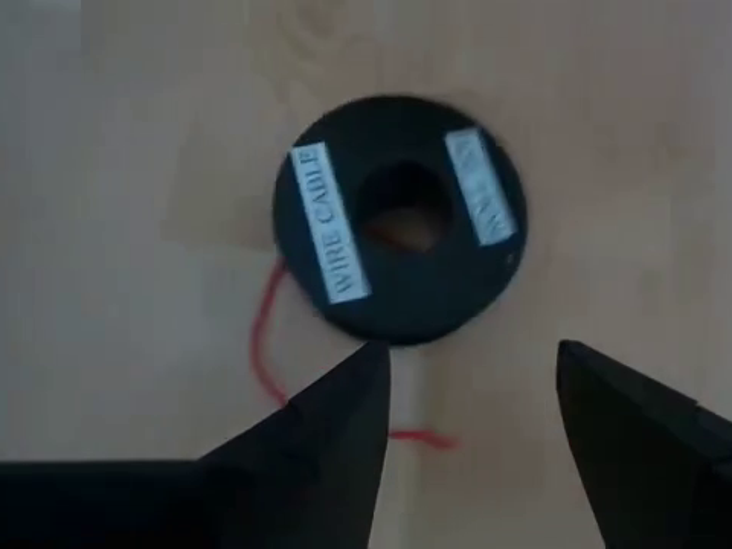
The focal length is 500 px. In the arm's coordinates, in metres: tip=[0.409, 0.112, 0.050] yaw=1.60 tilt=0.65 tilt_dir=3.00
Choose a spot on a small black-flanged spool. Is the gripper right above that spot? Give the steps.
Small black-flanged spool: at (394, 153)
Spot straight below the gripper: (440, 377)
Error right in the picture ≈ -0.018 m
Error up in the picture ≈ 0.057 m
Picture right, in the arm's axes = (cos(yaw), sin(yaw)) = (cos(1.60), sin(1.60)) = (-0.029, 1.000)
Picture up, in the arm's axes = (-sin(yaw), cos(yaw)) = (-1.000, -0.029)
Move = error right × picture right + error up × picture up = -0.018 × (-0.029, 1.000) + 0.057 × (-1.000, -0.029) = (-0.056, -0.020) m
Goal = tip + move = (0.409, 0.112) + (-0.056, -0.020) = (0.353, 0.092) m
Distance to move = √((-0.056)² + (-0.020)²) = 0.059 m
Lined up (within 0.02 m)? 0.059 ≥ 0.02, so no
